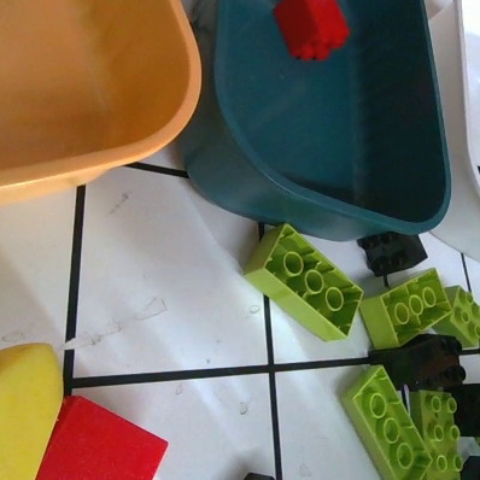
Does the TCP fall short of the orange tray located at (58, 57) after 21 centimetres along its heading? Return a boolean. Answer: false
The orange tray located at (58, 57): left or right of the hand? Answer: left
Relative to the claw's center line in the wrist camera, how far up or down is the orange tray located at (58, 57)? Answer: up by 3.0 centimetres
